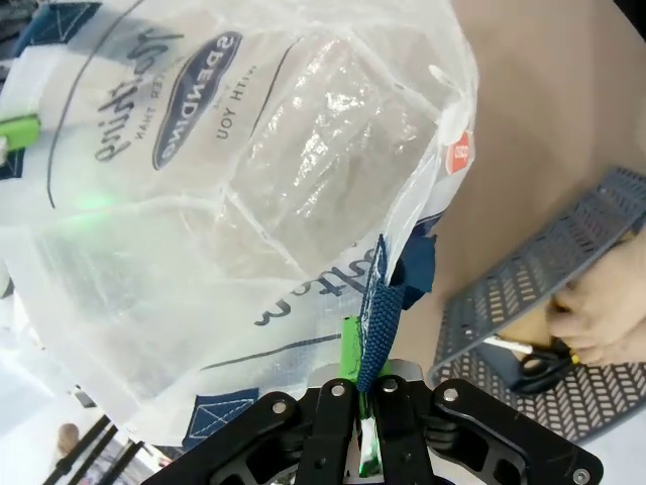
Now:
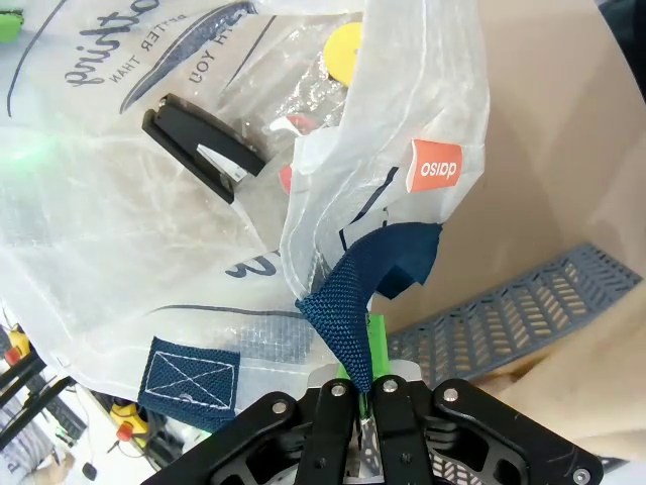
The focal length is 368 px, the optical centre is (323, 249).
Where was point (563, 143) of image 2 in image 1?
[569, 83]
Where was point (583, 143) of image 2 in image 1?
[587, 78]
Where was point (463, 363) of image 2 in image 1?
[529, 294]
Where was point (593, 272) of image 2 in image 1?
[623, 189]
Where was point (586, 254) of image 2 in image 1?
[616, 175]
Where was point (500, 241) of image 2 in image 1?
[538, 183]
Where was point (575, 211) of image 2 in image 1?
[597, 140]
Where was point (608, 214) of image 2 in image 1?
[626, 136]
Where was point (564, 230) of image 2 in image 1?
[592, 160]
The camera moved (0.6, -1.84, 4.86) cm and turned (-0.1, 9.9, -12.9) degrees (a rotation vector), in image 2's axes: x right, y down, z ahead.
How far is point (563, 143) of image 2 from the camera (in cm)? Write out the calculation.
Same point in image 1: (569, 83)
Lens distortion: too large to triangulate
Estimated depth ≈ 29.1 cm
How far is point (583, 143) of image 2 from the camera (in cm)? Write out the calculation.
Same point in image 1: (587, 78)
Lens distortion: too large to triangulate
Estimated depth ≈ 28.5 cm
